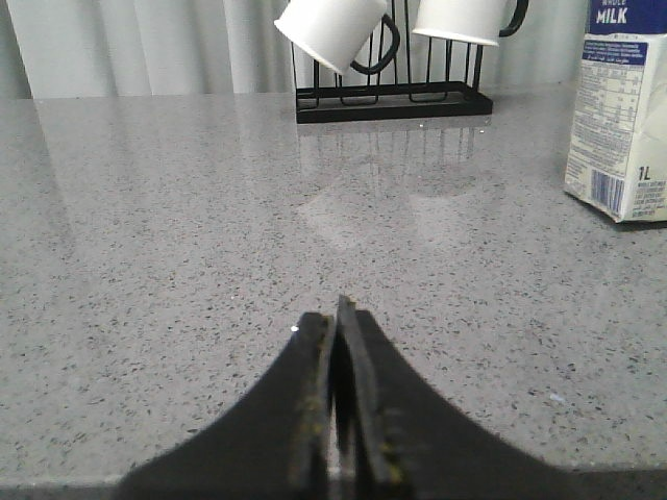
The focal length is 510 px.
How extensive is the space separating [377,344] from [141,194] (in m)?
0.355

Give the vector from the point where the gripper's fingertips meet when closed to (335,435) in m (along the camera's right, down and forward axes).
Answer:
(0.001, 0.037, 0.059)

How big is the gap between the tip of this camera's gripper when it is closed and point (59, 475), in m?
0.123

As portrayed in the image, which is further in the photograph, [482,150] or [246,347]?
[482,150]

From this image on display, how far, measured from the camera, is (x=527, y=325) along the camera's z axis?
0.243 metres

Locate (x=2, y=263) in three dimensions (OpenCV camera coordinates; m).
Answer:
(-0.200, 0.020, 0.313)

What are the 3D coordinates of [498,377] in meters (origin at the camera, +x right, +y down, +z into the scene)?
(0.068, 0.061, 0.213)

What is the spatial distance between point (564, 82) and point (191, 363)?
2.318 ft

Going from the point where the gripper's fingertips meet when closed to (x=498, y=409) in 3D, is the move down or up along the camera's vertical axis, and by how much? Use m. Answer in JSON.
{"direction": "down", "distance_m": 0.036}

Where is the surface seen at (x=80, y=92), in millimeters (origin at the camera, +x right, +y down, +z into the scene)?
(-360, -194, 736)

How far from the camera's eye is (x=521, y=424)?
19.1cm

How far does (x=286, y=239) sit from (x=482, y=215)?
0.445 ft

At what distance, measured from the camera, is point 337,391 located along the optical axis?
106mm

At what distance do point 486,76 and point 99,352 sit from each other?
2.144ft

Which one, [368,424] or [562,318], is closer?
[368,424]

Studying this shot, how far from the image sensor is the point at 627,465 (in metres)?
0.175

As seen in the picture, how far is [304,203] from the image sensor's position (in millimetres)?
380

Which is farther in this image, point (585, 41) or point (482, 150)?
point (482, 150)

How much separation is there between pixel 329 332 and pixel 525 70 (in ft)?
2.394

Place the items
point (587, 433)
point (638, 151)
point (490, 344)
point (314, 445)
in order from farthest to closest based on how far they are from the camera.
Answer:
point (638, 151)
point (490, 344)
point (587, 433)
point (314, 445)

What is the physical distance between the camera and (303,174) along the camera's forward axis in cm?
43.8

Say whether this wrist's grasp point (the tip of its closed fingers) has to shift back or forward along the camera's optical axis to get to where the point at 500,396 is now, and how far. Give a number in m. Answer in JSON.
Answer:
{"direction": "forward", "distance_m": 0.087}

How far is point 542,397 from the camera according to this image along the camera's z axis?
203 millimetres

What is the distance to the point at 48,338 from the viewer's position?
0.245m

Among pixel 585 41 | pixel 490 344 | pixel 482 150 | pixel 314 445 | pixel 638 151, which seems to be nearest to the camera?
pixel 314 445

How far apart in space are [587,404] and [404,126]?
40.5 cm

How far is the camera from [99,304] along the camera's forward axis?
26.9 centimetres
